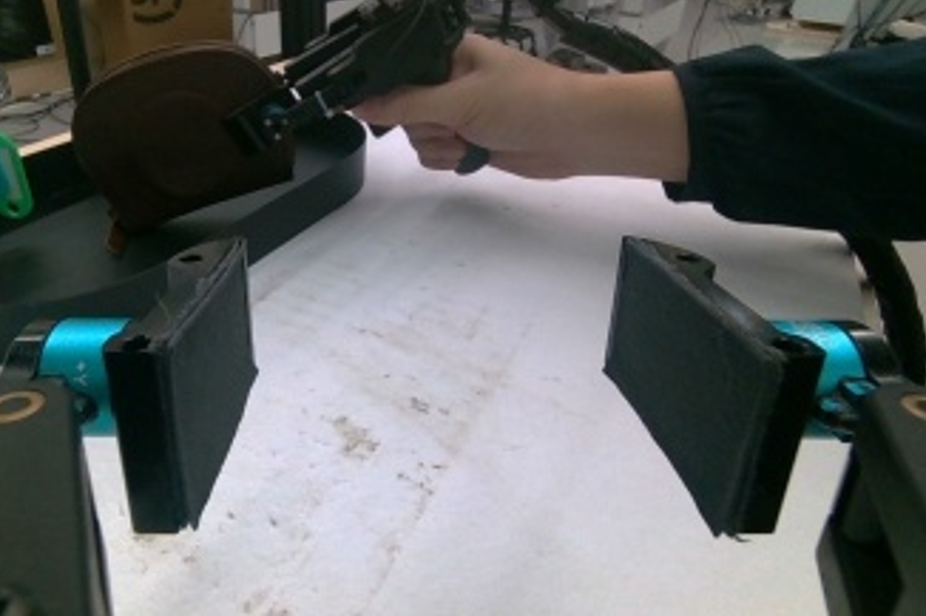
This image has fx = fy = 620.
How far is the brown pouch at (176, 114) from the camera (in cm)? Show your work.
True span ≈ 8.1 cm
Edge pixels: (152, 53), (211, 204)
Apparent span = sqrt((211 - 152)^2 + (204 - 53)^2) = 162 px
Distance from the camera = focal length * true span / apparent span = 620 * 8.1 / 162 = 31.0 cm
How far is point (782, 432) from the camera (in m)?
0.07
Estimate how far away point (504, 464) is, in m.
0.22
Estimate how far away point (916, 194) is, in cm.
30.7
